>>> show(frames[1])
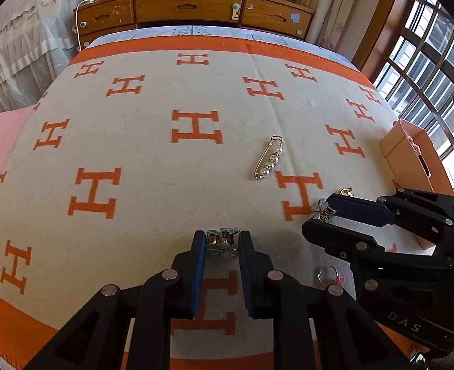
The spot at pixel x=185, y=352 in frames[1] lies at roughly 9.1 centimetres from the camera.
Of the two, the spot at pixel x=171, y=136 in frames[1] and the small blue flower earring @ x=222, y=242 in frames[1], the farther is the spot at pixel x=171, y=136 in frames[1].
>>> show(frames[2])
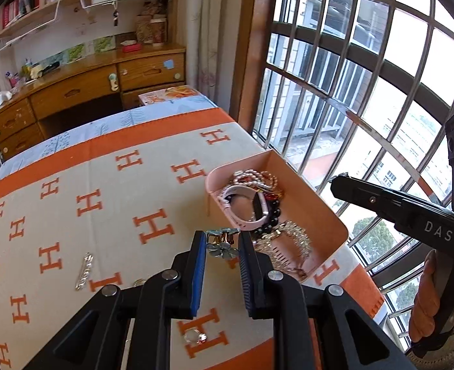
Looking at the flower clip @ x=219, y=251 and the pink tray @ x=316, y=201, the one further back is the pink tray.
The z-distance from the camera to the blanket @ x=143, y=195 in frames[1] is 14.0 centimetres.
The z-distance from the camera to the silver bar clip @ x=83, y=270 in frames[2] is 18.8 centimetres.
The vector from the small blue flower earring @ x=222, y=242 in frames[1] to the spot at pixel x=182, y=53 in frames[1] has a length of 28.4 centimetres.
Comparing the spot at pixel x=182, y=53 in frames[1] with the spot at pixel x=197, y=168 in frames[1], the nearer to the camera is the spot at pixel x=197, y=168 in frames[1].
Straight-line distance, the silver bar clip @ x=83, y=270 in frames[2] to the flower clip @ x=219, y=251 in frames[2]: 20.0 centimetres.
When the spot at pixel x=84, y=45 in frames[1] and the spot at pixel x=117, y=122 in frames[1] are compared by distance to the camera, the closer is the spot at pixel x=117, y=122 in frames[1].
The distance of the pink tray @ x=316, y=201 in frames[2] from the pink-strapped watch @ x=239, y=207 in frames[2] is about 11.0 centimetres.
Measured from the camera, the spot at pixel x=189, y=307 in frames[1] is 6.4 centimetres away.
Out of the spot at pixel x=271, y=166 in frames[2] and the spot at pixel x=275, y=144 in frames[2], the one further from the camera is the spot at pixel x=275, y=144 in frames[2].
